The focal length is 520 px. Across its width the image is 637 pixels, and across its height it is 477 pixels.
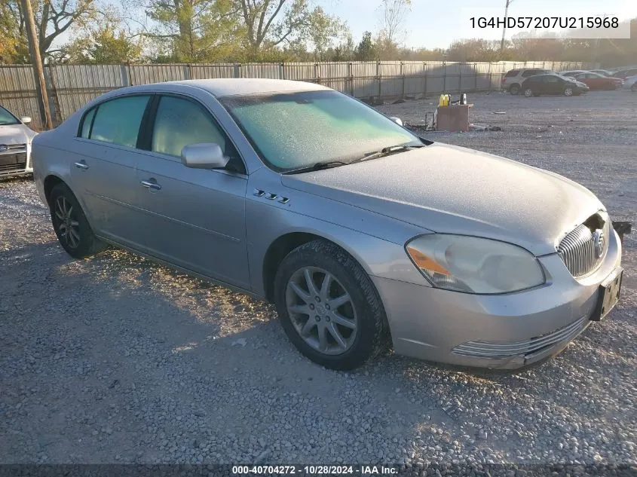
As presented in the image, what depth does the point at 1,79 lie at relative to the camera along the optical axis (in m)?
17.3

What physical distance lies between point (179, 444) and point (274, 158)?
5.67 ft

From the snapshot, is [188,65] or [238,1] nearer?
[188,65]

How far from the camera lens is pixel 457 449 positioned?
2375mm

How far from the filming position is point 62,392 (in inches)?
115

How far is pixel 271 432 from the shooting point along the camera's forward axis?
254cm

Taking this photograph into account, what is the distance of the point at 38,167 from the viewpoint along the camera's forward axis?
16.8ft

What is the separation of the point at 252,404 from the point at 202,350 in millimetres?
712

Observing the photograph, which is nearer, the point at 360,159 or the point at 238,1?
the point at 360,159

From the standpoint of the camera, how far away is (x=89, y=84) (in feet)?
63.2

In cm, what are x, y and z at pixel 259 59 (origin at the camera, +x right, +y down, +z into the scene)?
(-376, -1147, 3322)

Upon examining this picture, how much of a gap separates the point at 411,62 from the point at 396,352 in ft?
111

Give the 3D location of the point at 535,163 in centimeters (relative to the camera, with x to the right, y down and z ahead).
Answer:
(388, -134, 930)

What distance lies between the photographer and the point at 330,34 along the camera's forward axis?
132 feet

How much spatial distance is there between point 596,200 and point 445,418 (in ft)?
5.73

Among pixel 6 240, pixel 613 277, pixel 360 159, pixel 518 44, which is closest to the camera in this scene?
pixel 613 277

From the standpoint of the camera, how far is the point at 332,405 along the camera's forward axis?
2.74 metres

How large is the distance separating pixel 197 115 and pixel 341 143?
1026 millimetres

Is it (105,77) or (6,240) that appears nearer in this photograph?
(6,240)

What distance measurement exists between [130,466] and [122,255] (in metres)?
3.14

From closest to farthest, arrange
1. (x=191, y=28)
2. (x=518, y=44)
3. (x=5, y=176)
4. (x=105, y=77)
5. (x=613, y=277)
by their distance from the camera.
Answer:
1. (x=613, y=277)
2. (x=5, y=176)
3. (x=105, y=77)
4. (x=191, y=28)
5. (x=518, y=44)

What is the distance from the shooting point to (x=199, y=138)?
3.62 metres

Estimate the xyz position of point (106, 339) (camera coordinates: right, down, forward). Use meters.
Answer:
(-1.43, 0.68, 3.51)
